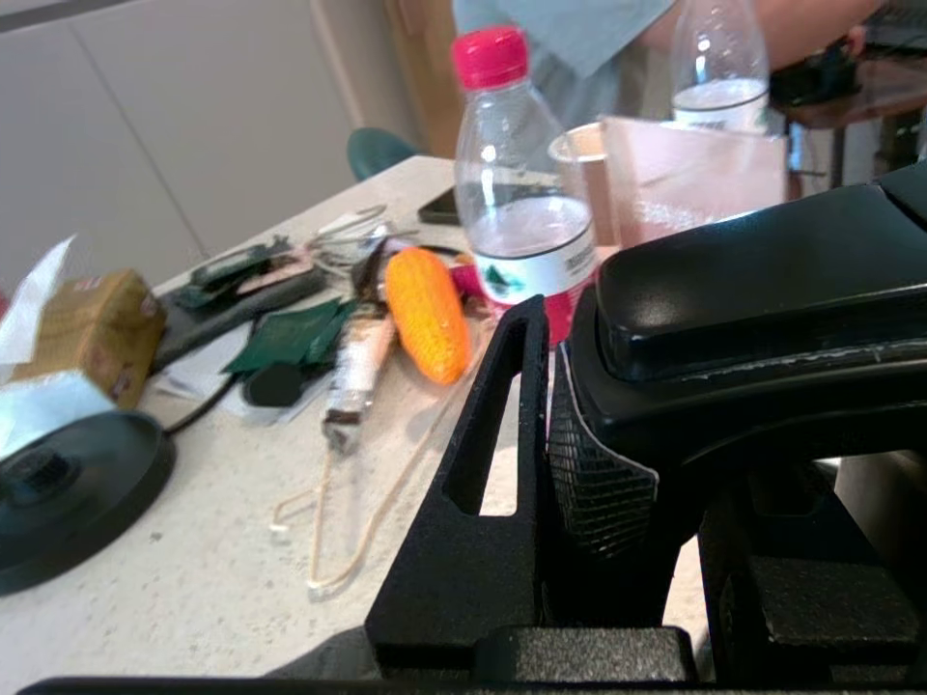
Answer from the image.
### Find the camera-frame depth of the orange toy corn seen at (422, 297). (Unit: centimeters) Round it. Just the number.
44

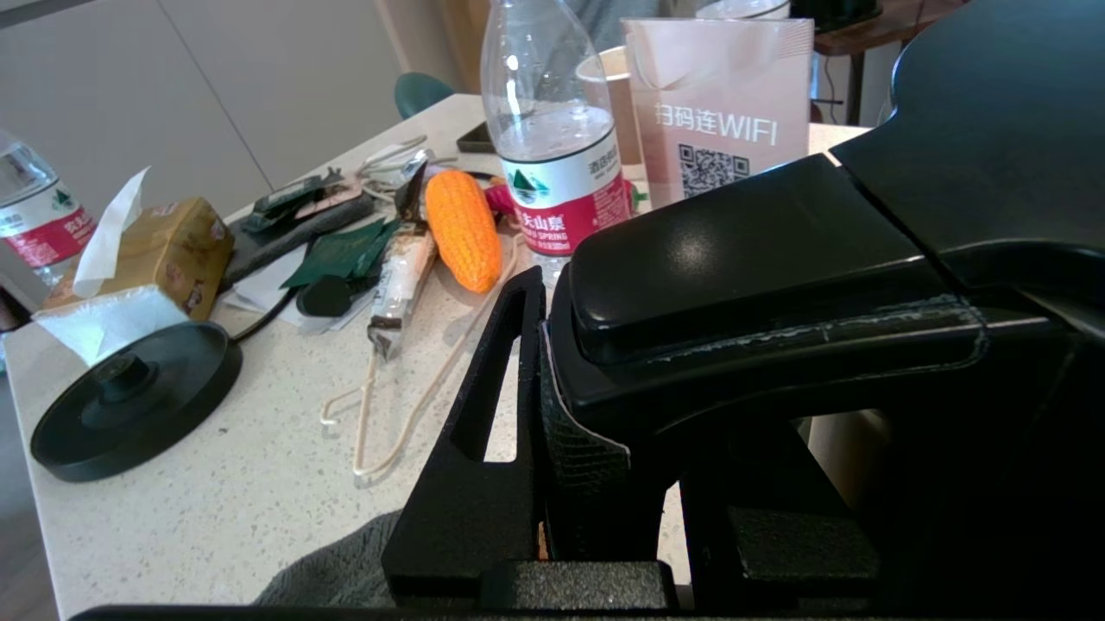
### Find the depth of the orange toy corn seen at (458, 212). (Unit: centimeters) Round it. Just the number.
42

